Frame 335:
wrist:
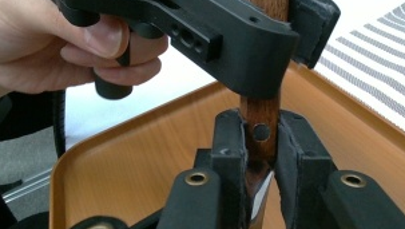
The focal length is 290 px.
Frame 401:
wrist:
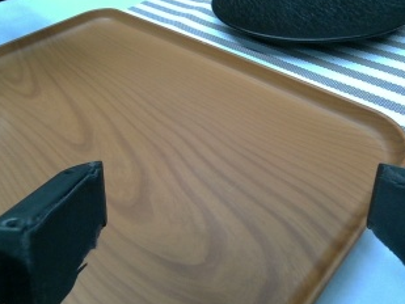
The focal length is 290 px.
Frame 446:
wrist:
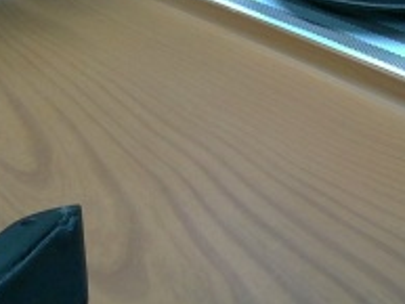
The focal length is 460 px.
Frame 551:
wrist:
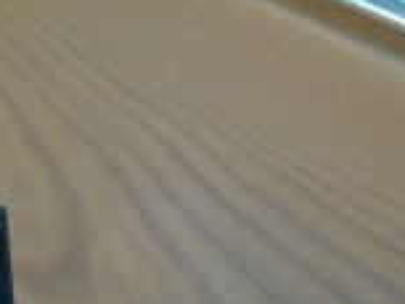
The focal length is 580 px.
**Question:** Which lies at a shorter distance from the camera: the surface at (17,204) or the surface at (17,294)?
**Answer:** The surface at (17,294).

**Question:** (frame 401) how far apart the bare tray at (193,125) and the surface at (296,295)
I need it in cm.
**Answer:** 12.7 cm.

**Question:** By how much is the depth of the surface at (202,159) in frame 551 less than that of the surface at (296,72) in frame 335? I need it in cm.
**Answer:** 12.2 cm.

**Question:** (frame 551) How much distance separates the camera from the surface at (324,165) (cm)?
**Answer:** 18.0 cm.

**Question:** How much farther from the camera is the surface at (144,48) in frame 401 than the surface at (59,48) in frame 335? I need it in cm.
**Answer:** 10.8 cm.

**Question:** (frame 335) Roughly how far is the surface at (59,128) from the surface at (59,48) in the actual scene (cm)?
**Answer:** 18.4 cm.

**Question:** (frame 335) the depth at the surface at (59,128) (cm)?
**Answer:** 34.9 cm.

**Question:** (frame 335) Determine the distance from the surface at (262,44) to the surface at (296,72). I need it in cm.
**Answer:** 24.7 cm.

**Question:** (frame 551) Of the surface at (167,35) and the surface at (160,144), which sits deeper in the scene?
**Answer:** The surface at (167,35).

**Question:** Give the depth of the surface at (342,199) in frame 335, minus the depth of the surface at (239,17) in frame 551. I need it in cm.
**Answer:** -18.4 cm.

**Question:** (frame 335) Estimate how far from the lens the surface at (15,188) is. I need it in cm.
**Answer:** 132.6 cm.

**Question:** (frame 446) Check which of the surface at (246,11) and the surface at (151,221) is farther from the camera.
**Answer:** The surface at (246,11).

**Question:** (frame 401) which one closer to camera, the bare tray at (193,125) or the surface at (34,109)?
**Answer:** The bare tray at (193,125).

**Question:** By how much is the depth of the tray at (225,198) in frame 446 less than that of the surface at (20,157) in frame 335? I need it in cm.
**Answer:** 130.1 cm.

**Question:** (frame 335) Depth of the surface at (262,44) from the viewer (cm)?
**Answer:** 7.8 cm.

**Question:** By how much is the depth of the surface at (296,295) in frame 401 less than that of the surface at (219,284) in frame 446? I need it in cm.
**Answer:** 3.0 cm.

